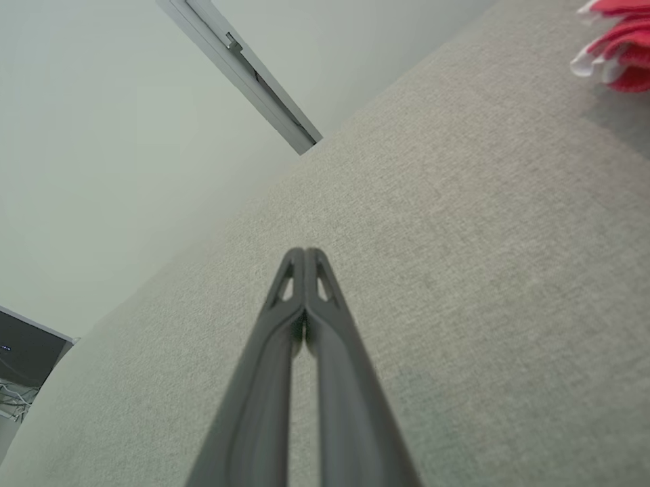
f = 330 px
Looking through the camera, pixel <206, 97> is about 61.7 cm away.
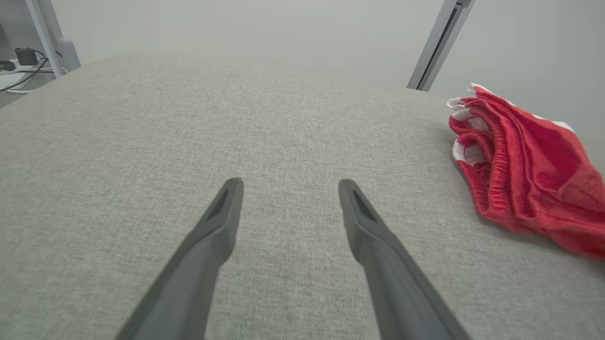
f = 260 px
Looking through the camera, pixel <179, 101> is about 26.4 cm away.
